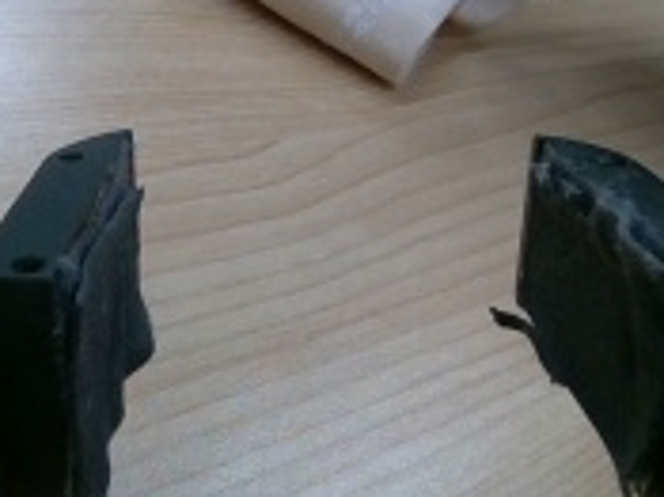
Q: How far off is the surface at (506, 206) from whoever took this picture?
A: approximately 201 mm
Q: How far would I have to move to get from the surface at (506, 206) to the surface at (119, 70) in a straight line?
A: approximately 98 mm
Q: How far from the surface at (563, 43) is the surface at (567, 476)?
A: approximately 168 mm
